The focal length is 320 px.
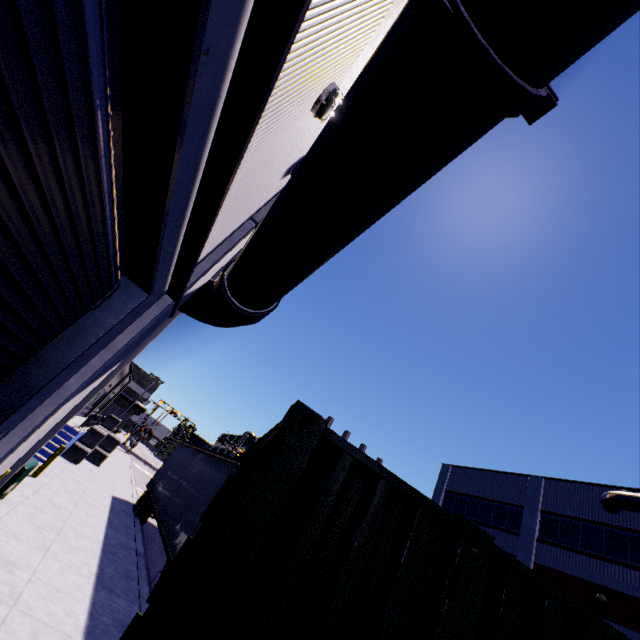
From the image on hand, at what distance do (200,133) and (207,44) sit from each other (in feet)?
2.40

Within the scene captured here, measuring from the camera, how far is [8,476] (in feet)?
23.5

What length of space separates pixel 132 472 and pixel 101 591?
25808mm

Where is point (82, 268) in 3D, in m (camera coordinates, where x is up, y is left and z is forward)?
(0.51, 2.35, 3.17)

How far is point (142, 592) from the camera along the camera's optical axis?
8320mm

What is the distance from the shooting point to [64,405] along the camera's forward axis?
4.70 m

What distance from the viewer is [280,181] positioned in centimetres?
662

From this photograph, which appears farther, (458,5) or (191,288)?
(191,288)

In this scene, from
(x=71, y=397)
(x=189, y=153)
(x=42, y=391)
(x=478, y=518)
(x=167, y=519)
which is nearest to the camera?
(x=189, y=153)

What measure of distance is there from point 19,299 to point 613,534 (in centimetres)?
2812

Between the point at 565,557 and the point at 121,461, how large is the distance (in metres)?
36.2

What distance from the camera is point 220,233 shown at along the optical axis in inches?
223

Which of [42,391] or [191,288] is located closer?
[42,391]

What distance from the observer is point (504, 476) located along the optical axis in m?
25.5

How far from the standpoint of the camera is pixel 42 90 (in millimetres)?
1515

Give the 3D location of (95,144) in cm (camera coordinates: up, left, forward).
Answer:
(113, 144, 206)

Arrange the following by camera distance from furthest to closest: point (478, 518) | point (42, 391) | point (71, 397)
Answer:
point (478, 518) > point (71, 397) > point (42, 391)

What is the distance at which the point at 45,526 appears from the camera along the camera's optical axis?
8.29 meters

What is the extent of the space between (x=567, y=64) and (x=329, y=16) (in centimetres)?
189

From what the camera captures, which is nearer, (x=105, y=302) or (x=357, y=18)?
(x=357, y=18)

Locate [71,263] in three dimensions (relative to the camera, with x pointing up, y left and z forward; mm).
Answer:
(516, 2271, 2924)

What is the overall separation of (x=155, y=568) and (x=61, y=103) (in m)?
14.9

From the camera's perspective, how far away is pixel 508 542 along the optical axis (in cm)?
2209
